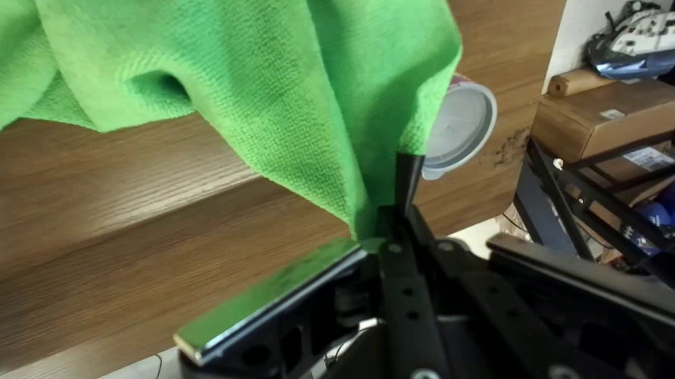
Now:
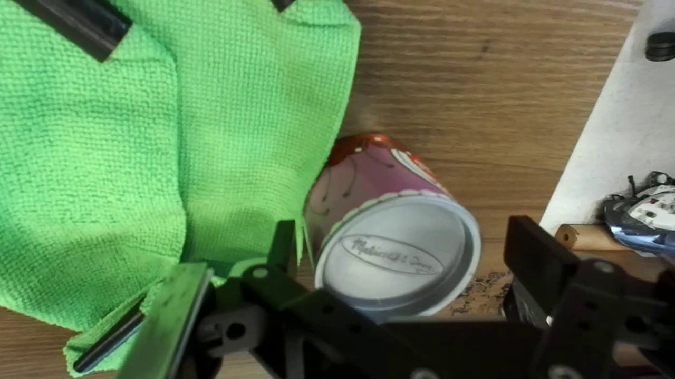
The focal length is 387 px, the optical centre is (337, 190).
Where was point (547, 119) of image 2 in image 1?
[537, 20]
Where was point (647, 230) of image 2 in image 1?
[630, 58]
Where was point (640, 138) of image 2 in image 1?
out of view
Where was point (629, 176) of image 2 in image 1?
[606, 12]
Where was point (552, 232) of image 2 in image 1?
[545, 87]
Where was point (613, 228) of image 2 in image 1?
[599, 66]
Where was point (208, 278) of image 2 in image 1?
on the gripper
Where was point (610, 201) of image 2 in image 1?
[592, 42]
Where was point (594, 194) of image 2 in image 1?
[576, 40]
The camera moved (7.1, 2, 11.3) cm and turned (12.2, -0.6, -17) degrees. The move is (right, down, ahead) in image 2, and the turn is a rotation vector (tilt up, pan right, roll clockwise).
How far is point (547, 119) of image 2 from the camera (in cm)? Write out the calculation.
In image 1: (537, 20)
Lens distortion: small
Without the rotation = (537, 20) rotated by (-12.2, 0.6, 17) degrees = (559, 171)
Parallax in y = 171 - 119 = 52 px
Pixels from centre = 171 - 190 = -19 px
Depth = (focal length × move down - pixels from centre × move ahead) / parallax = (387 × 2 - (-19) × 11.3) / 52 = (774 - (-214.7)) / 52 = 988.7 / 52 = 19.0 cm
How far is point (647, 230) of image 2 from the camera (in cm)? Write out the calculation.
In image 1: (630, 58)
Lens distortion: small
Without the rotation = (630, 58) rotated by (-12.2, 0.6, 17) degrees = (642, 232)
Parallax in x = 642 - 647 = -5 px, too small to triangulate
Estimated depth ≈ 134.4 cm
